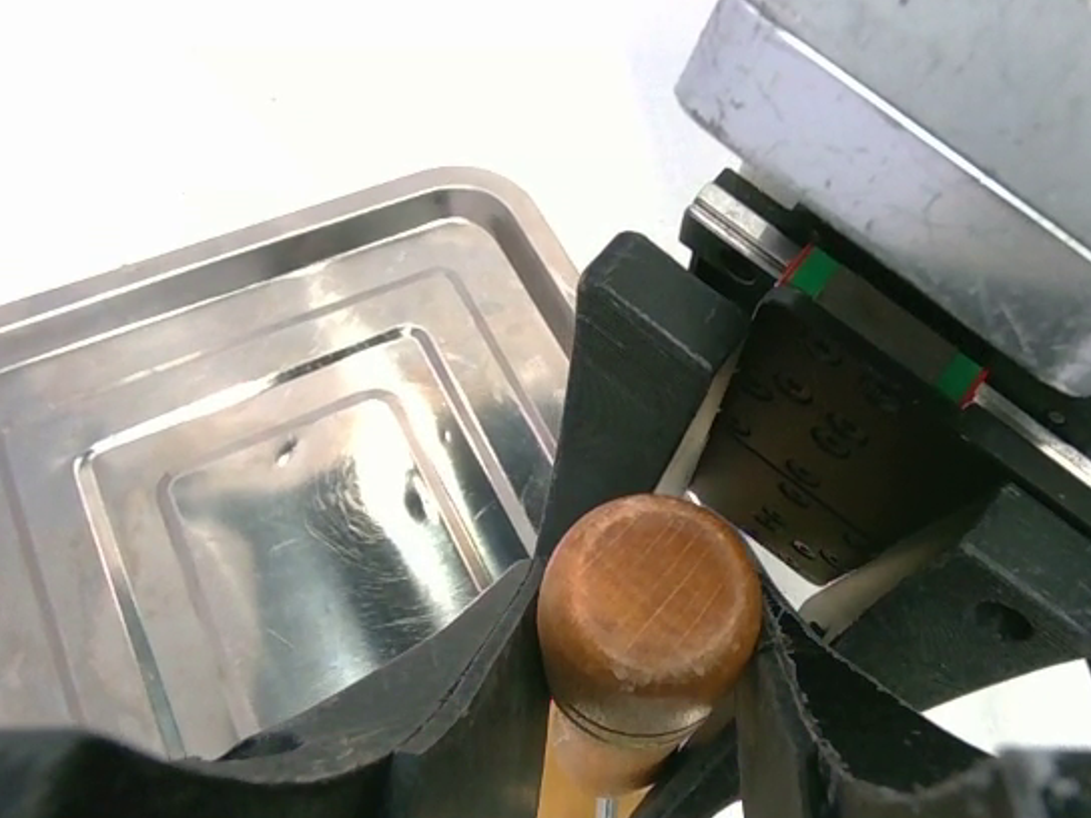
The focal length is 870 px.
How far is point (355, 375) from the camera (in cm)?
33.5
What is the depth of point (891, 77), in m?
0.060
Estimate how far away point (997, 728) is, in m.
0.301
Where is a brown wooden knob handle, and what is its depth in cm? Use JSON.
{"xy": [648, 588], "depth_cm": 10.3}
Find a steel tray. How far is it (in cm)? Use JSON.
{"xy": [195, 468], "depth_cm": 31.2}
